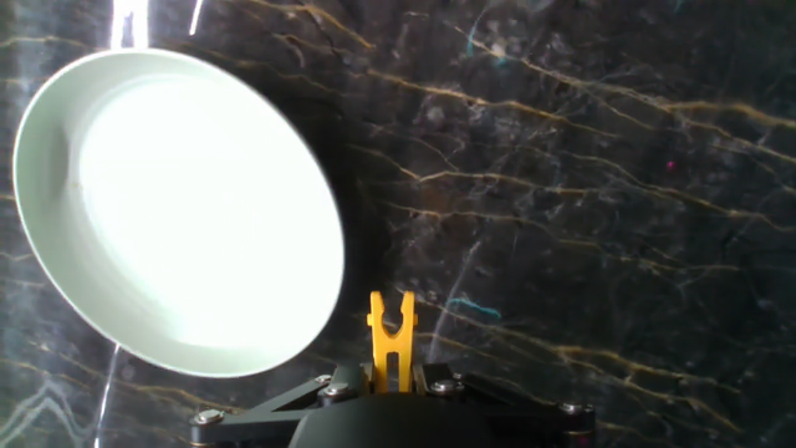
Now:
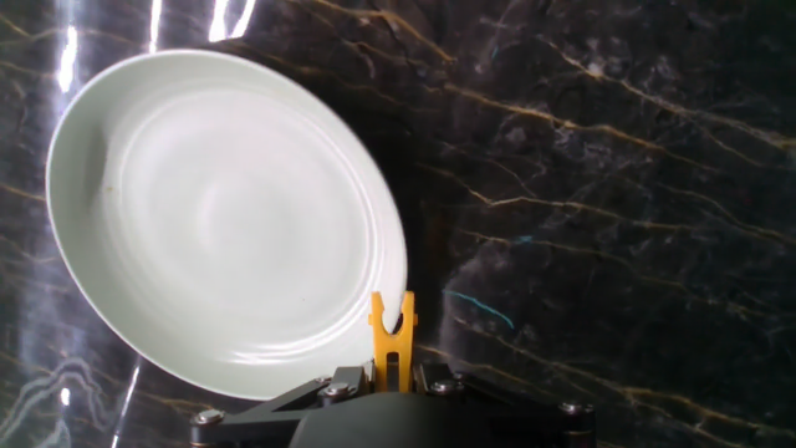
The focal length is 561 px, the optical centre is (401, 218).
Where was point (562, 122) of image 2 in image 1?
[474, 100]
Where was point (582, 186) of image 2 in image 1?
[498, 157]
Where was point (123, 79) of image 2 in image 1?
[77, 79]
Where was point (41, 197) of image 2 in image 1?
[12, 196]
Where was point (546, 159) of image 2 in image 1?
[464, 135]
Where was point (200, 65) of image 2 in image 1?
[146, 62]
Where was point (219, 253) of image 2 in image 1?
[178, 240]
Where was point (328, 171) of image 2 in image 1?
[270, 156]
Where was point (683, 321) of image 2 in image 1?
[601, 279]
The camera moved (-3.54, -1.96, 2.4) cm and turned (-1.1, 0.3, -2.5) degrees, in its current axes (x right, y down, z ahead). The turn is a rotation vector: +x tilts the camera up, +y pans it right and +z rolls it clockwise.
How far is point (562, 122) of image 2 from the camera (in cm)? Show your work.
Same point in image 1: (474, 100)
Lens distortion: small
Without the rotation = (474, 100) rotated by (1.1, -0.3, 2.5) degrees = (477, 92)
Shift in x = 477 - 562 = -85 px
Pixels from centre = 477 - 401 = 76 px
Depth = (focal length * move right - pixels from centre * move ahead) / shift = (561 * (-3.54) - 76 * 2.4) / (-85) = (-1985.94 - 182.4) / (-85) = -2168.34 / (-85) = 25.5 cm
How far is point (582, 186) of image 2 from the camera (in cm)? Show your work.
Same point in image 1: (498, 157)
Lens distortion: small
Without the rotation = (498, 157) rotated by (1.1, -0.3, 2.5) degrees = (498, 150)
Shift in x = 498 - 582 = -84 px
Pixels from centre = 498 - 401 = 97 px
Depth = (focal length * move right - pixels from centre * move ahead) / shift = (561 * (-3.54) - 97 * 2.4) / (-84) = (-1985.94 - 232.8) / (-84) = -2218.74 / (-84) = 26.4 cm
